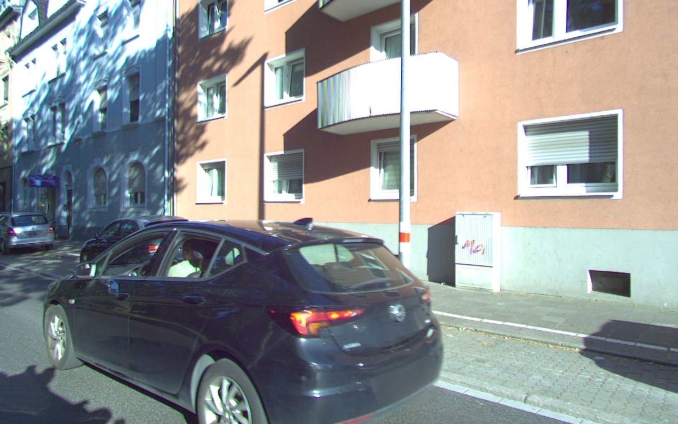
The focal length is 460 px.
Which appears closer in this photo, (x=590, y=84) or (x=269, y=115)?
(x=590, y=84)

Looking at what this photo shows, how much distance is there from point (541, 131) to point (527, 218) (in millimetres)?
1565

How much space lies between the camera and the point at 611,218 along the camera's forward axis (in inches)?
303

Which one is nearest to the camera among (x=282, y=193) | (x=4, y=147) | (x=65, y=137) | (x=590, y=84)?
(x=590, y=84)

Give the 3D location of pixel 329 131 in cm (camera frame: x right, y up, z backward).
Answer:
(-22, 187, -1086)

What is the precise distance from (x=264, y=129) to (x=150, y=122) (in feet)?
22.5

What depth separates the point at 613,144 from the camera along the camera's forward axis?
787 cm

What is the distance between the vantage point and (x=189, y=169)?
50.7 feet

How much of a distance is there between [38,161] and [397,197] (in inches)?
956

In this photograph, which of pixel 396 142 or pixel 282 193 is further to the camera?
pixel 282 193

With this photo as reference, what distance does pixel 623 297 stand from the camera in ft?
24.9

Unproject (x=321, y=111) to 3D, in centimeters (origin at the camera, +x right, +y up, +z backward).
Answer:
(-39, 223, -1038)

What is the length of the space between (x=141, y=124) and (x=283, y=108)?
821 centimetres

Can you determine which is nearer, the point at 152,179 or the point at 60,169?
the point at 152,179

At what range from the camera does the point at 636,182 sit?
24.7 feet

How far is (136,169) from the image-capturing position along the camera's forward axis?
18.5m

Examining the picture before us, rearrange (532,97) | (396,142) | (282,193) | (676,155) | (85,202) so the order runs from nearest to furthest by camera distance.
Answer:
1. (676,155)
2. (532,97)
3. (396,142)
4. (282,193)
5. (85,202)

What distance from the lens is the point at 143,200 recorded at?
18928 millimetres

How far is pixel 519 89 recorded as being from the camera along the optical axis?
8.61 meters

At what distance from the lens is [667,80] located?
724 centimetres

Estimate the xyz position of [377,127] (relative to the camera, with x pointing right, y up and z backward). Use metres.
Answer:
(0.86, 1.87, -10.47)

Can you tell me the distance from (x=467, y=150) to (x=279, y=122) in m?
5.57

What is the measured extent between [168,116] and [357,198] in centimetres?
924
